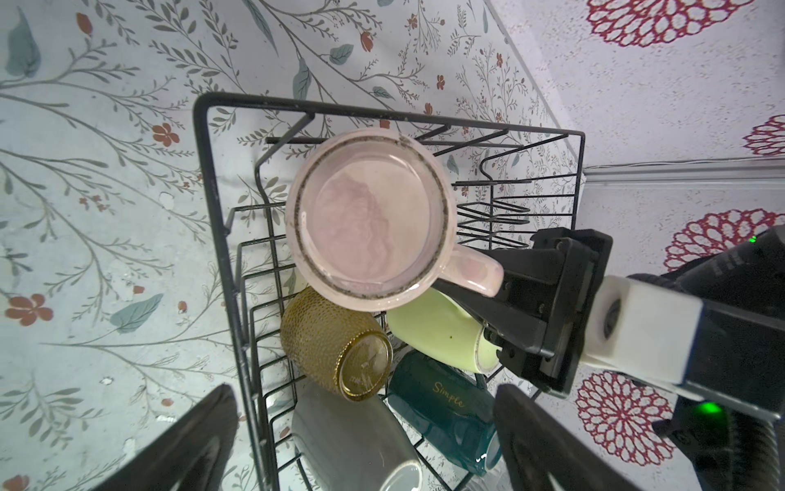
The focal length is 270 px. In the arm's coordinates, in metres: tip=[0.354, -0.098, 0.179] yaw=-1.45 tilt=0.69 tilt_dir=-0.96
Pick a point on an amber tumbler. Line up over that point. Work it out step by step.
Amber tumbler: at (333, 340)
Going straight down, the gripper lands at: (243, 278)
Error right in the image ≈ 0.037 m
Error up in the image ≈ -0.028 m
Image right, in the arm's axes = (cos(yaw), sin(yaw)) = (cos(-1.45), sin(-1.45)) = (0.121, -0.993)
Image up, in the arm's axes = (-sin(yaw), cos(yaw)) = (0.993, 0.121)
Move = error right * image right + error up * image up = 0.037 * (0.121, -0.993) + (-0.028) * (0.993, 0.121) = (-0.023, -0.040) m
New position = tip + move = (0.354, -0.098) + (-0.023, -0.040) = (0.331, -0.138) m
Distance to move = sqrt((-0.023)^2 + (-0.040)^2) = 0.046 m
Already lined up (within 0.02 m)? 0.046 >= 0.02, so no
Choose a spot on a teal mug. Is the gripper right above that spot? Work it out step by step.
Teal mug: at (442, 403)
Going straight down, the gripper lands at: (243, 278)
Error right in the image ≈ 0.160 m
Error up in the image ≈ -0.130 m
Image right, in the arm's axes = (cos(yaw), sin(yaw)) = (cos(-1.45), sin(-1.45)) = (0.121, -0.993)
Image up, in the arm's axes = (-sin(yaw), cos(yaw)) = (0.993, 0.121)
Move = error right * image right + error up * image up = 0.160 * (0.121, -0.993) + (-0.130) * (0.993, 0.121) = (-0.110, -0.175) m
New position = tip + move = (0.354, -0.098) + (-0.110, -0.175) = (0.244, -0.273) m
Distance to move = sqrt((-0.110)^2 + (-0.175)^2) = 0.207 m
Lined up (within 0.02 m)? 0.207 >= 0.02, so no
